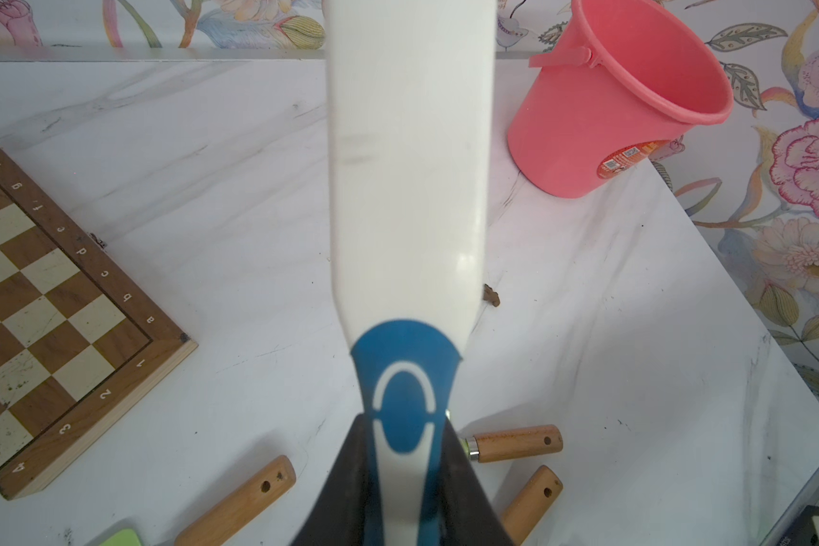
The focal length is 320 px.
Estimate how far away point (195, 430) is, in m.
0.25
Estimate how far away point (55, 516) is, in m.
0.21
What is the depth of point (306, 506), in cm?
25.3
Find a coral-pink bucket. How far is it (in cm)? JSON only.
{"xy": [630, 82], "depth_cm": 30.4}
